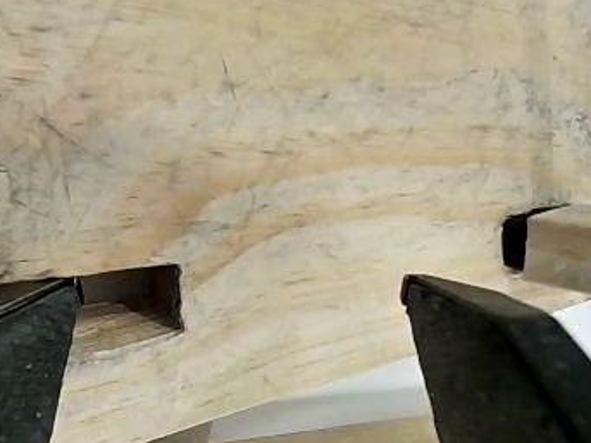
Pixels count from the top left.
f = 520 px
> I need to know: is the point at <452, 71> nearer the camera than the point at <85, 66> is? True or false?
false
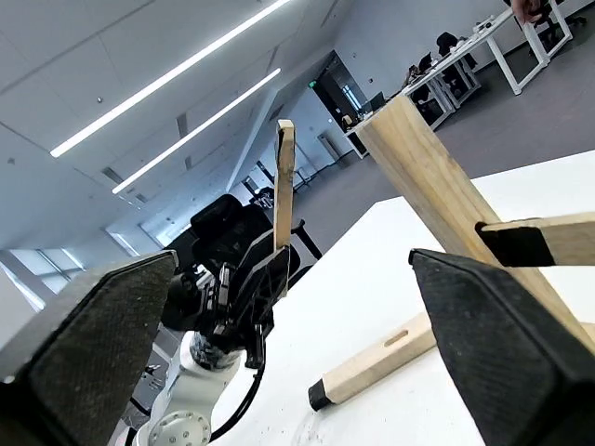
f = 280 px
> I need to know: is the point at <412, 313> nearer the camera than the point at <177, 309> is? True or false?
false
